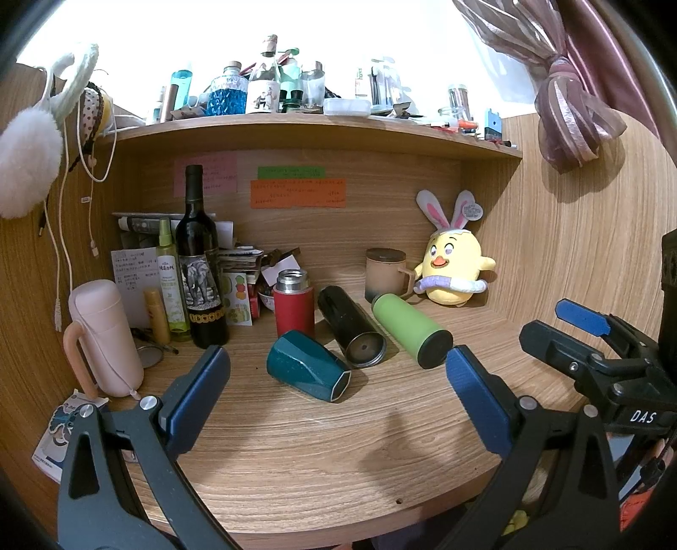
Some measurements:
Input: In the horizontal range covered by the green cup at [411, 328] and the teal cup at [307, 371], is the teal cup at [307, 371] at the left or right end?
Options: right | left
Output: left
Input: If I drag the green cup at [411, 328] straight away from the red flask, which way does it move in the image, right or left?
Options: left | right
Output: right
